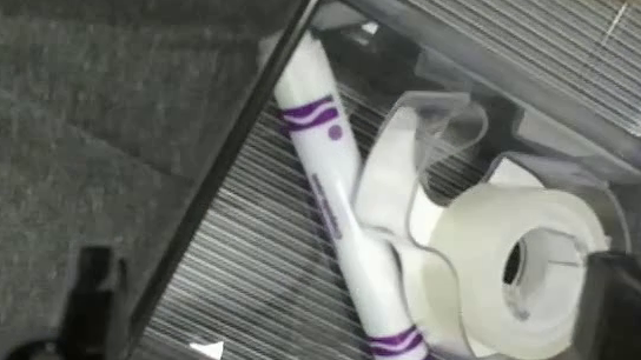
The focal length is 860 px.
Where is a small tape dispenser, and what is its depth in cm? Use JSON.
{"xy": [495, 247], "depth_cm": 23.8}
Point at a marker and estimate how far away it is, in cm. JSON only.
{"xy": [306, 92], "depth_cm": 23.4}
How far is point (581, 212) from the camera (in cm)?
24.3
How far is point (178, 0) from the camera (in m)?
0.230
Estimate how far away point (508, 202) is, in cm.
24.0
